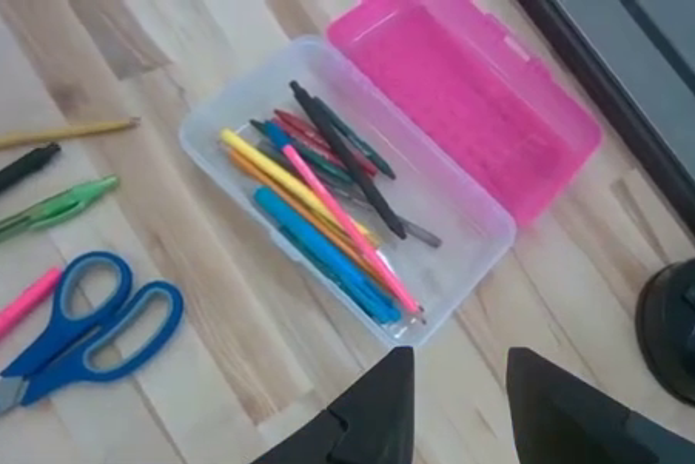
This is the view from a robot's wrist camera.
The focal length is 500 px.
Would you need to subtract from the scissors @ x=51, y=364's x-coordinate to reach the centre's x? no
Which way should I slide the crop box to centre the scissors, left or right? left
